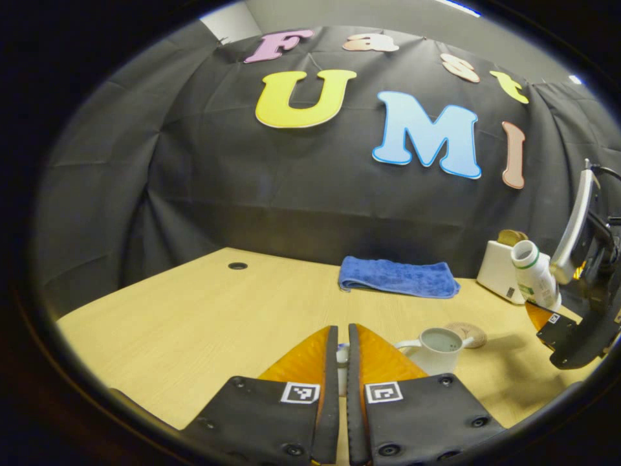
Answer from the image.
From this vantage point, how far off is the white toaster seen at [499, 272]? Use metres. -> Around 0.409 metres.
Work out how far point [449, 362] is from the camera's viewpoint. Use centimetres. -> Roughly 16.0 centimetres from the viewpoint.
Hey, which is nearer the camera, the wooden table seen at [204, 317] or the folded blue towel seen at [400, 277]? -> Should be the wooden table.
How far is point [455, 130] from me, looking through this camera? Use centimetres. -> Close to 49.7 centimetres.
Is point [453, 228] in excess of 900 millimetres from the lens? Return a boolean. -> false
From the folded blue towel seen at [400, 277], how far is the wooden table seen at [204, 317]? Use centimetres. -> 48.3 centimetres or so.
